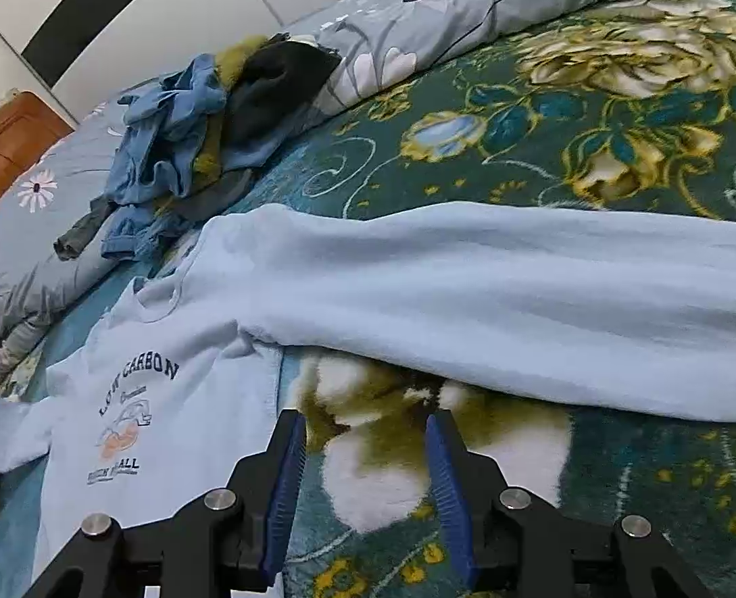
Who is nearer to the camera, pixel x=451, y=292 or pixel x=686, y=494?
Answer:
Pixel x=686, y=494 is closer to the camera.
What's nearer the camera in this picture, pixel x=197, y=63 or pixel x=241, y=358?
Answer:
The nearer one is pixel x=241, y=358.
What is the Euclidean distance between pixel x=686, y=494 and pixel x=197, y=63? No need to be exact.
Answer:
About 59 centimeters, straight-line.
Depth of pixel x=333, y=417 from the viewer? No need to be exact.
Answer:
19 centimeters from the camera.
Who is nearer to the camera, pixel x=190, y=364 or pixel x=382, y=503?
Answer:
Pixel x=382, y=503 sits closer.
